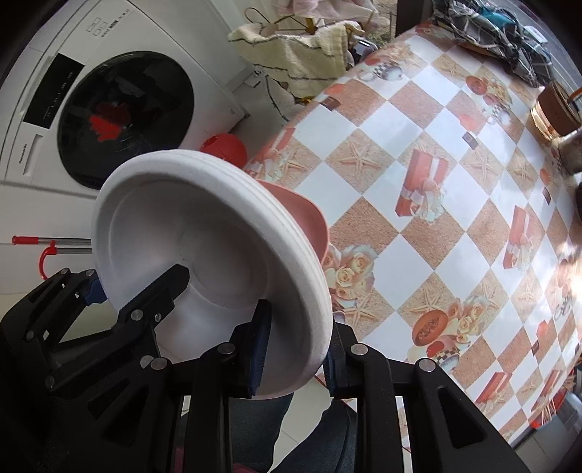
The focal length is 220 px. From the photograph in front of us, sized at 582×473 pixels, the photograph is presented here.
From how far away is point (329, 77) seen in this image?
387 millimetres

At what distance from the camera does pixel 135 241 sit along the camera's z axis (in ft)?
0.346

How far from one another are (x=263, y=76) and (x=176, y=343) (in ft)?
3.869

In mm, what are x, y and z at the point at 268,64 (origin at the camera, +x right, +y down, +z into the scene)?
(-58, -432, 397)

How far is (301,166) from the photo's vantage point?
0.872 ft

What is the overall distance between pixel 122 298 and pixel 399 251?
26.7 centimetres

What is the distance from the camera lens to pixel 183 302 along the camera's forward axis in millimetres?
136

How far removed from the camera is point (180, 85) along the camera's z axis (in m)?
0.506

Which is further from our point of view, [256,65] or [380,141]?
[256,65]

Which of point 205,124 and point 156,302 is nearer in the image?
point 156,302

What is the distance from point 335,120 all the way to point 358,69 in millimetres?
110

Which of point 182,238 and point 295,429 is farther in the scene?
point 295,429

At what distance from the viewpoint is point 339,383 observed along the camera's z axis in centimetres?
6.5

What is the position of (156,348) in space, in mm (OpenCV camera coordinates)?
(-62, 46, 81)

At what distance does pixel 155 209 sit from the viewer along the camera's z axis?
0.326ft

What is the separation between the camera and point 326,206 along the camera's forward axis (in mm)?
261

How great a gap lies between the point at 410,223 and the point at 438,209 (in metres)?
0.042

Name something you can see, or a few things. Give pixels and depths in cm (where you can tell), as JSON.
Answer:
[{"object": "counter", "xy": [417, 152], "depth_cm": 23.3}, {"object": "salmon-pink bowl", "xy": [302, 215]}]
